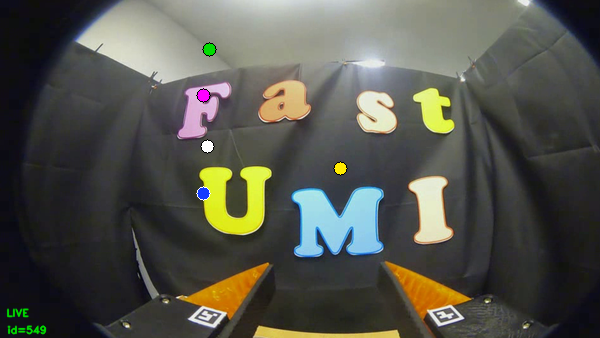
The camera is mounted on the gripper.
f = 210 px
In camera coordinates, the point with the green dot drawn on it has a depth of 195.6 centimetres.
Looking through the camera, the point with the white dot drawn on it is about 85.4 centimetres away.
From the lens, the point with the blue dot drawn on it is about 80.2 centimetres away.
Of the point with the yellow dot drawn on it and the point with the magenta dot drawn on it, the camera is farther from the point with the magenta dot drawn on it.
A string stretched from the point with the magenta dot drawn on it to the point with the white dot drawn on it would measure 33.3 centimetres.
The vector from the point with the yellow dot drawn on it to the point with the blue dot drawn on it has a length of 56.4 centimetres.
